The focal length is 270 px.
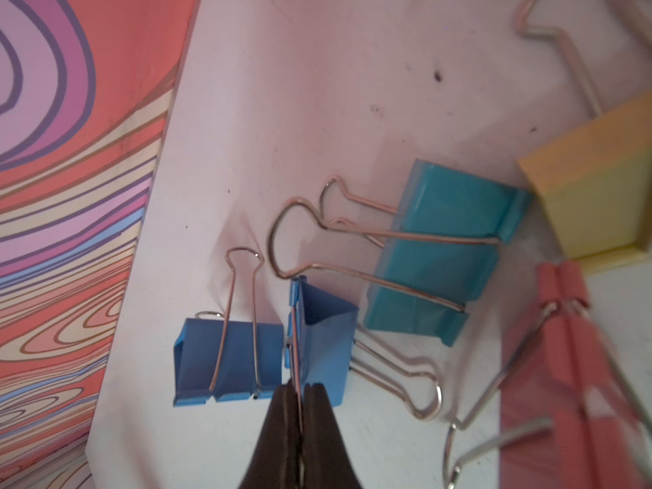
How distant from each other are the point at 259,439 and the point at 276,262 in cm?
9.2

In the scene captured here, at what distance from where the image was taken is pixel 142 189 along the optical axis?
25.6 cm

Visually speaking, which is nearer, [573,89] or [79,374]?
[573,89]

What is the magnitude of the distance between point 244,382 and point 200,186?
0.125 meters

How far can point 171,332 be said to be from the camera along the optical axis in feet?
0.791

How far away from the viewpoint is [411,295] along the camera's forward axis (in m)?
0.094

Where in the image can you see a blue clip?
(325, 338)

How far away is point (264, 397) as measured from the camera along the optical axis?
13.2 centimetres

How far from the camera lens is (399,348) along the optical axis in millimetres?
118

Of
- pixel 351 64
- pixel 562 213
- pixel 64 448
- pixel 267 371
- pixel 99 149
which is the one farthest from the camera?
pixel 64 448

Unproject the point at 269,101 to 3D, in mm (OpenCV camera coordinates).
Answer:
(-30, -69, 139)

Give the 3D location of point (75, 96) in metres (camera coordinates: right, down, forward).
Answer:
(-0.178, -0.098, 0.181)

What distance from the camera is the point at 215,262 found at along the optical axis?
18.6cm

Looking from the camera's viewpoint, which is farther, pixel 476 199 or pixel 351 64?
pixel 351 64

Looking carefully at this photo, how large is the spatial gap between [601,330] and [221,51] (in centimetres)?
20.1

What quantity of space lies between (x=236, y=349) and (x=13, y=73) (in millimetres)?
210

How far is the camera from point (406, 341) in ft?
0.379

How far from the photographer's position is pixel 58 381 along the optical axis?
1.274 ft
